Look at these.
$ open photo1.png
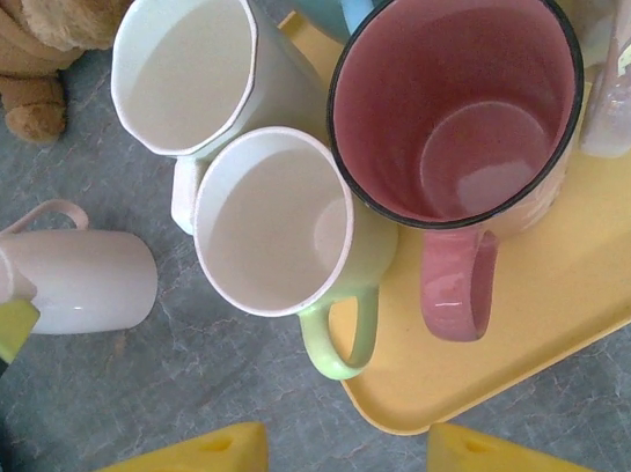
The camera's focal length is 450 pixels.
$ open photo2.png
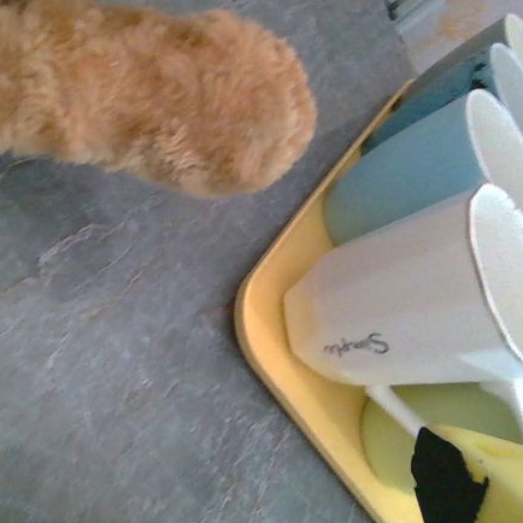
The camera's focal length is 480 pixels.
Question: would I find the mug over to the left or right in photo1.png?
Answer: Left

